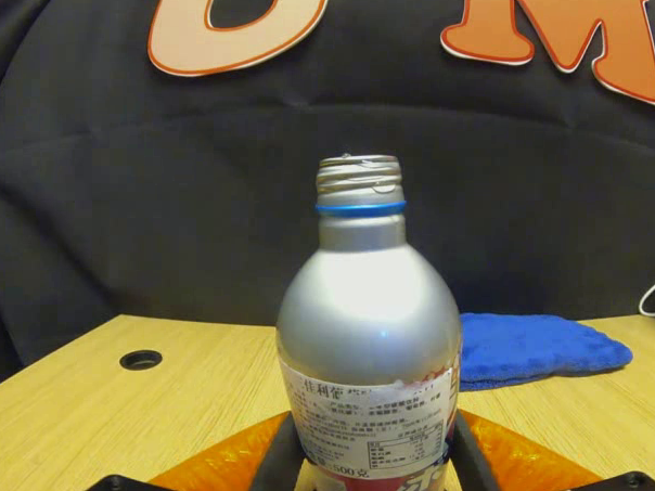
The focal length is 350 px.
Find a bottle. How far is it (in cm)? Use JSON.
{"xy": [367, 313], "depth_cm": 8.2}
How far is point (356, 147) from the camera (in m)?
0.336
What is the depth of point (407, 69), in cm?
30.3
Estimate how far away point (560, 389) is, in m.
0.266
